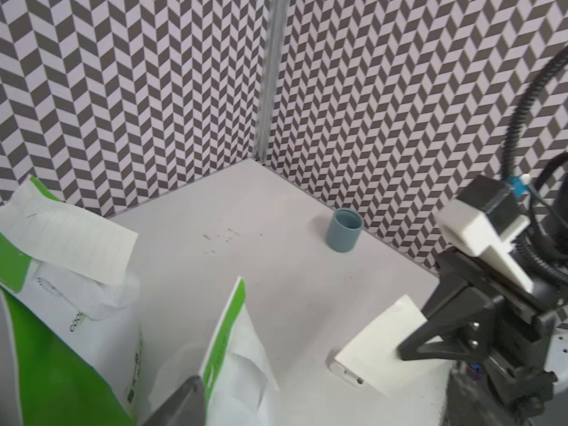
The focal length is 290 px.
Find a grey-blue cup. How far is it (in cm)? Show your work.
Location: (347, 221)
Endpoints: (337, 251), (351, 209)
Size in the image = sqrt((351 - 337)^2 + (251 - 209)^2) = 44 px
Real size ≈ 9.8 cm
Distance = focal length * real size / size in the image = 290 * 9.8 / 44 = 64.6 cm
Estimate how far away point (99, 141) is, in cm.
53.2
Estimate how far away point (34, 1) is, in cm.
38.0
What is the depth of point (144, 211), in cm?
62.8
